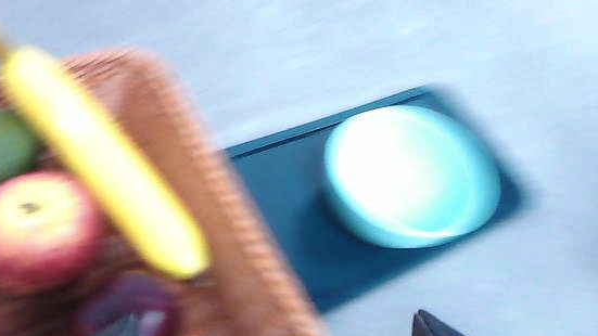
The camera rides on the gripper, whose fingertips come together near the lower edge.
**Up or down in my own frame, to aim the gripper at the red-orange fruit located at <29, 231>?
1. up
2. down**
2

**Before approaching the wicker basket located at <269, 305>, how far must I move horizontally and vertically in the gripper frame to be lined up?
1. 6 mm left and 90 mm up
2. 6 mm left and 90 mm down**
2

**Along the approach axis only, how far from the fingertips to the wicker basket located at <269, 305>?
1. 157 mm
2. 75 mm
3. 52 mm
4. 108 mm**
1

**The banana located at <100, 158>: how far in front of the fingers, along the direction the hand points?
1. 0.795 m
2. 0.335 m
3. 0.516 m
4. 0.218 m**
4

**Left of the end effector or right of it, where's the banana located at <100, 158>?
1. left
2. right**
1

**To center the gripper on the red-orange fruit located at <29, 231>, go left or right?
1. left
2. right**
1

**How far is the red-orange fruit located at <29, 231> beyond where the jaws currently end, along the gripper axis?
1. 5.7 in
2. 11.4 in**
1

